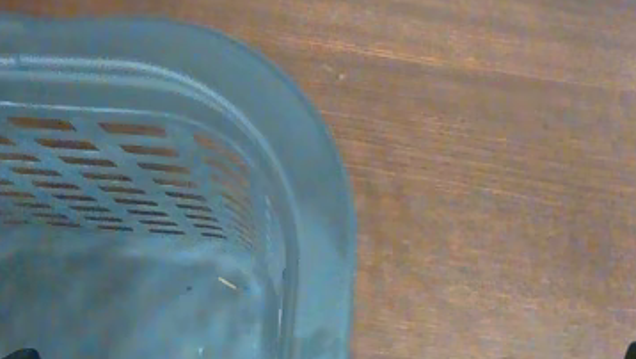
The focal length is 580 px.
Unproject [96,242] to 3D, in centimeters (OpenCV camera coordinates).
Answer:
(-16.2, 4.6, 43.0)

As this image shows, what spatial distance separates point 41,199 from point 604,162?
1.344ft

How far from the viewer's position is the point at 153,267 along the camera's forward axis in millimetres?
428

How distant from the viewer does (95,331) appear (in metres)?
0.42

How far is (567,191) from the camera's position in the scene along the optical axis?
449 mm

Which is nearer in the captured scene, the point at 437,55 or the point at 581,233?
the point at 581,233

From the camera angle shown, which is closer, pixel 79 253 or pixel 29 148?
pixel 29 148

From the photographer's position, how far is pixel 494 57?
47.9 centimetres

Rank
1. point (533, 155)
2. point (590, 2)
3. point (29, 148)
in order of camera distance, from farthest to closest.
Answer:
point (590, 2) → point (533, 155) → point (29, 148)

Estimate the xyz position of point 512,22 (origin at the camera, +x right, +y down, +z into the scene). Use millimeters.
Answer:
(167, -134, 486)

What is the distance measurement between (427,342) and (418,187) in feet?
0.39

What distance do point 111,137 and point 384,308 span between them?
0.875 feet

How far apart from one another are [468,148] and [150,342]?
28.2cm

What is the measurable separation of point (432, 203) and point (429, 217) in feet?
0.04

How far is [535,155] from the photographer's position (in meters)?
0.46

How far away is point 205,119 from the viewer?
187 millimetres

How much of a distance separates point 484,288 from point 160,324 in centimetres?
24.0

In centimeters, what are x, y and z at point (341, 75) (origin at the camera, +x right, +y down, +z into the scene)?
(2.0, -8.6, 47.9)

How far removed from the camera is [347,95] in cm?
47.4

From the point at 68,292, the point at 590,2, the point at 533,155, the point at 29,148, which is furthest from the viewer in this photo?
the point at 590,2

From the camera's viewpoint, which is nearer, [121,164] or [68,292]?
[121,164]

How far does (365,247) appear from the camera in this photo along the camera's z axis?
444 millimetres

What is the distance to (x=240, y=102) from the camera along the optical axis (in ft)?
0.58
